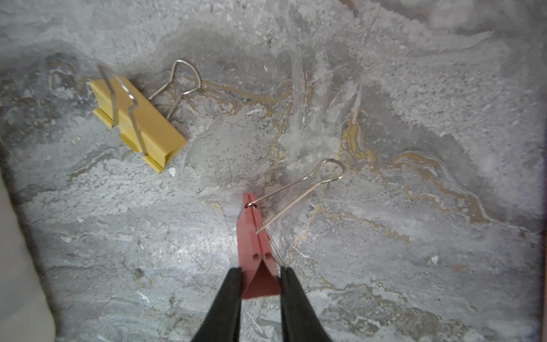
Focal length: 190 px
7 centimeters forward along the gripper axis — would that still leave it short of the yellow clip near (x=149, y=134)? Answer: No
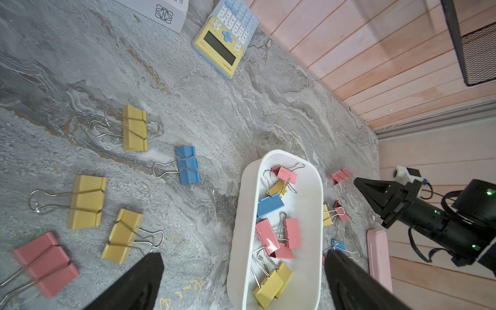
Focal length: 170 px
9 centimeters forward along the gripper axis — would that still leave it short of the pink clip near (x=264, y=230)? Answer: Yes
